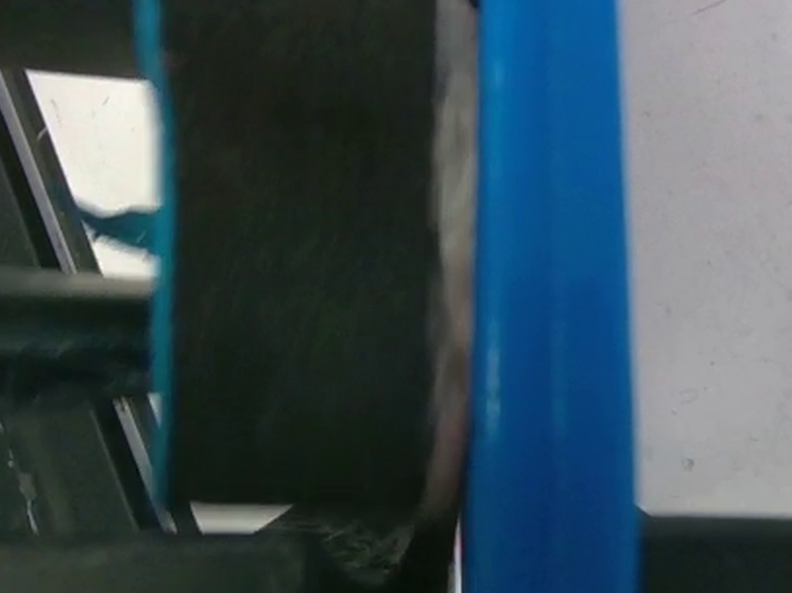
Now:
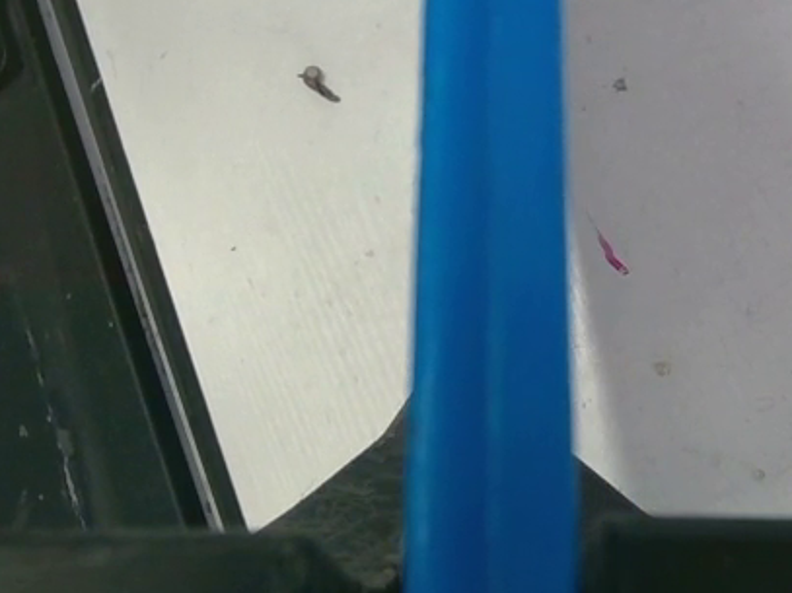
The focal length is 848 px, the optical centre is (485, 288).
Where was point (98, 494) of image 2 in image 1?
[62, 534]
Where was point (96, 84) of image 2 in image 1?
[42, 133]
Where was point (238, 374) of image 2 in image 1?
hidden
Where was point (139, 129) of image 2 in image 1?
[85, 173]
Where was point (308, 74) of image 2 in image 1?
hidden
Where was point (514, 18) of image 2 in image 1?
moved
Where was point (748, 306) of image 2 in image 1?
[667, 302]
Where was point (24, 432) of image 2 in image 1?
out of view
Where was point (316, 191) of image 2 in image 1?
hidden
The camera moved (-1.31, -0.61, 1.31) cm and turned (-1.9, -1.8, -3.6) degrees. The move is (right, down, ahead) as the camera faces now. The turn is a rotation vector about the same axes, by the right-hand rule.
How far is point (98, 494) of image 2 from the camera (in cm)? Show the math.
Match in image 1: (62, 534)
Lens distortion: small
With the camera's turn undone = (62, 534) rotated by (1.9, 1.8, 3.6) degrees = (85, 475)
Parallax in y = 475 - 494 = -19 px
Pixels from centre = 475 - 288 = 187 px
Depth = (focal length × move down - pixels from centre × move ahead) / parallax = (848 × (-0.61) - 187 × 1.31) / (-19) = (-517.28 - 244.97) / (-19) = -762.25 / (-19) = 40.1 cm
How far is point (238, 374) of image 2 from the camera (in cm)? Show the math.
Match in image 1: hidden, so can't triangulate
Estimated depth ≈ 36.1 cm
